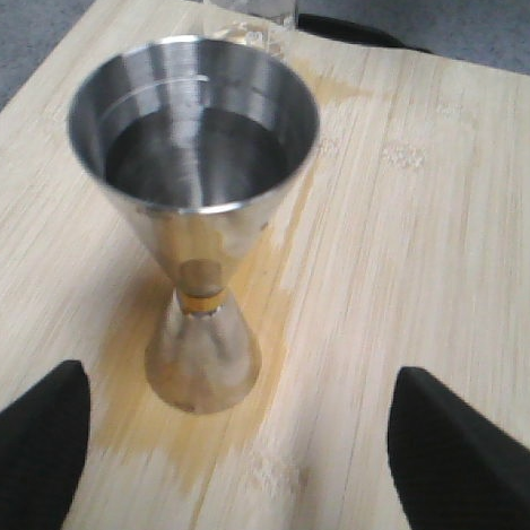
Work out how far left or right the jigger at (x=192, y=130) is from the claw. Left: 0.4 in
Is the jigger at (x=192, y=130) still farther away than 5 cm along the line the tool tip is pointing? Nope
